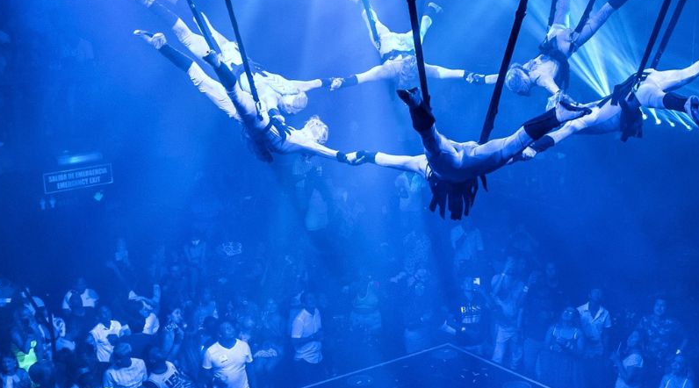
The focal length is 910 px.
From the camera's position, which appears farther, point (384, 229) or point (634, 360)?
point (384, 229)

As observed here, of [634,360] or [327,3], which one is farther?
[327,3]

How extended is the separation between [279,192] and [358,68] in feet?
9.47

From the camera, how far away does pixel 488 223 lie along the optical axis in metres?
14.5

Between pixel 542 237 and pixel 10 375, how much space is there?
26.7 ft

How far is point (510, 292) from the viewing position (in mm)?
10169

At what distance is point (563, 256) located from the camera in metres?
13.4

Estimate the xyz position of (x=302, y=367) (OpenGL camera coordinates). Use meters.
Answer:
(-0.50, -1.86, -9.87)

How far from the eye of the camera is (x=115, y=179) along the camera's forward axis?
13621 millimetres

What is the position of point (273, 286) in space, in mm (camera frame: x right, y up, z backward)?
(-926, -1140, -11328)

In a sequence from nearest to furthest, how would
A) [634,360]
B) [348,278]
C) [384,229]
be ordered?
1. [634,360]
2. [348,278]
3. [384,229]

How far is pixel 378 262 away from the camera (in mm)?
11811

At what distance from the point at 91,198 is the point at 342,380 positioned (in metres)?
5.80

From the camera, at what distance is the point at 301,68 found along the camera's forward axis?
50.5ft

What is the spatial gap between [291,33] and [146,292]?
224 inches

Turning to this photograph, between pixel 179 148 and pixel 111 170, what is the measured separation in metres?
1.26

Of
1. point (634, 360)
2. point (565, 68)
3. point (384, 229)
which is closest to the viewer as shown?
point (565, 68)

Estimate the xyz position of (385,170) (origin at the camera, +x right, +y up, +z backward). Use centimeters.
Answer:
(60, 38, -1481)

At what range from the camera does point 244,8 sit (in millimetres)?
14665

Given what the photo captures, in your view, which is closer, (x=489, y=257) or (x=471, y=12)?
(x=489, y=257)

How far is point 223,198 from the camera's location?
14.1 metres

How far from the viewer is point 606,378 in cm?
958

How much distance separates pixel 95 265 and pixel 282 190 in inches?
115
